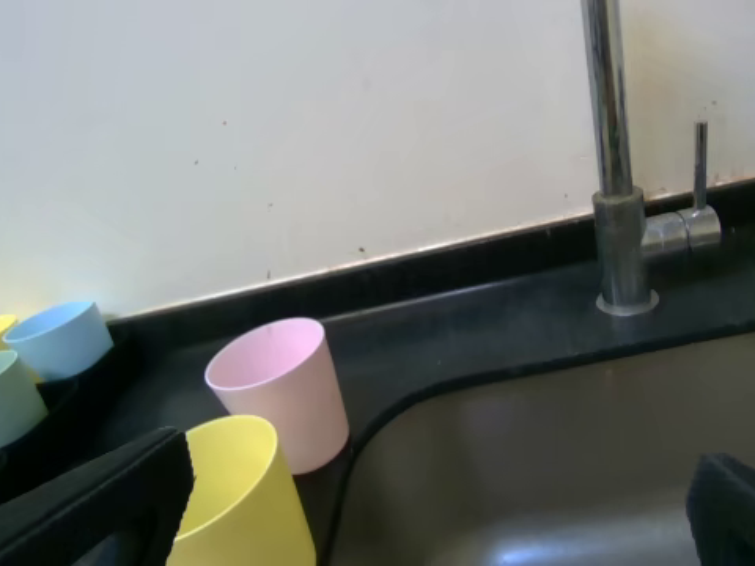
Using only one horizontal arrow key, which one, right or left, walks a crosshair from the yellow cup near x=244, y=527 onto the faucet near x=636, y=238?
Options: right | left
right
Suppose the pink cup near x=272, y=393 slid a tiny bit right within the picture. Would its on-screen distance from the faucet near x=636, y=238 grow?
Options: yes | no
no
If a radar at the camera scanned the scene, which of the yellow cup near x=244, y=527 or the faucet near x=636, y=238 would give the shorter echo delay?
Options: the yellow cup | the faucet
the yellow cup
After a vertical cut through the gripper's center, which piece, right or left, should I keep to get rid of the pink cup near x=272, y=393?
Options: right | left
right
